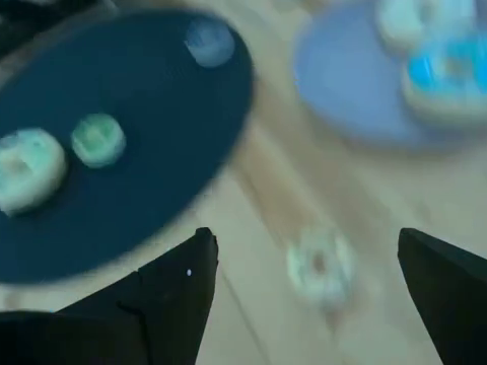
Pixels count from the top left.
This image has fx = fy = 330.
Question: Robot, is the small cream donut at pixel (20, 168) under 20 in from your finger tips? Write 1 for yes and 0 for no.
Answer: 1

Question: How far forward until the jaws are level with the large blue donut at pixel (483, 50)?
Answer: 6.9 in

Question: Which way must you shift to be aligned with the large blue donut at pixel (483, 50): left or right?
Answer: Right

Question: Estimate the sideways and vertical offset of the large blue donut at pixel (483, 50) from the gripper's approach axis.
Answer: 5.7 in to the right, 2.6 in up

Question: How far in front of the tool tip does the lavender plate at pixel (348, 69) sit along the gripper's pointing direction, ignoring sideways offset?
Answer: 9.4 in

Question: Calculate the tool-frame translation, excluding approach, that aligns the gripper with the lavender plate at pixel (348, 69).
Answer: 2.2 in to the right, 2.0 in up

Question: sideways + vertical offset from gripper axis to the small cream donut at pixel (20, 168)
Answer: 10.2 in to the left, 1.6 in down

